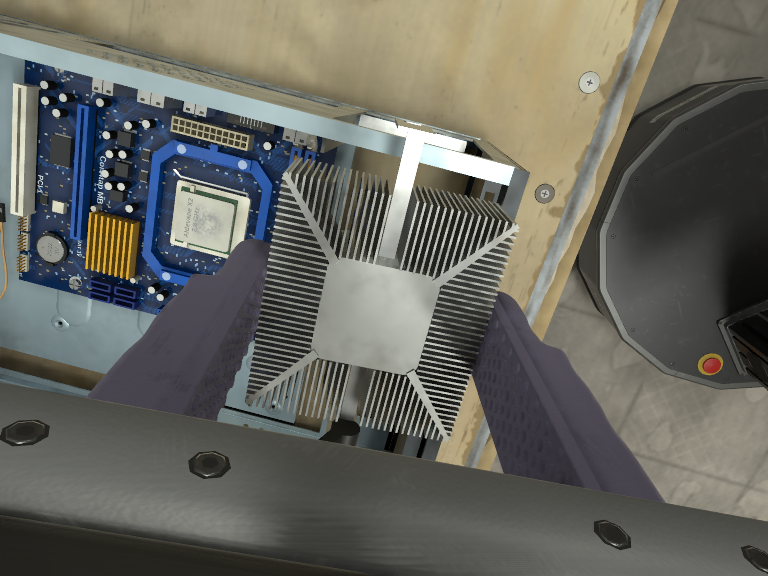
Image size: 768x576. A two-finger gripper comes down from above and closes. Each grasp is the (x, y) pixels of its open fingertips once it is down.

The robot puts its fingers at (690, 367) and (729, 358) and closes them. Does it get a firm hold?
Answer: No

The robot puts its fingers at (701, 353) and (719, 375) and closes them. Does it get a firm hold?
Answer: Yes

